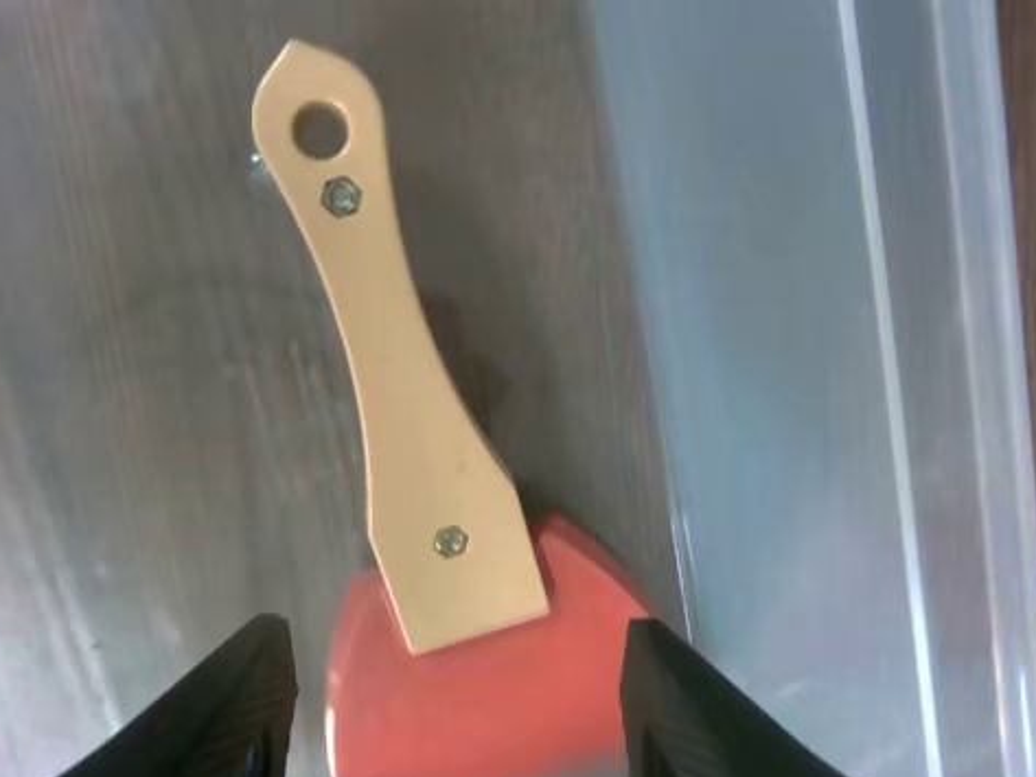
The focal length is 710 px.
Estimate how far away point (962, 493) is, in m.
0.199
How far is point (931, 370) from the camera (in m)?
0.193
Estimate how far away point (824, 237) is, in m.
0.185
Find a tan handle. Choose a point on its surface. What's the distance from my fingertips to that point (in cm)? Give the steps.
Where the fingertips would meet: pixel (447, 652), depth ≈ 9.5 cm
Tan handle: pixel (463, 581), depth ≈ 15.7 cm
Forward = object depth - fingertip depth = 15.7 - 9.5 = 6.2 cm
Right of the fingertips ≈ 0.3 cm
Down from the fingertips ≈ 0.7 cm
Total distance = sqrt(forward^2 + right^2 + down^2) = sqrt(6.2^2 + 0.3^2 + 0.7^2) = 6.2 cm
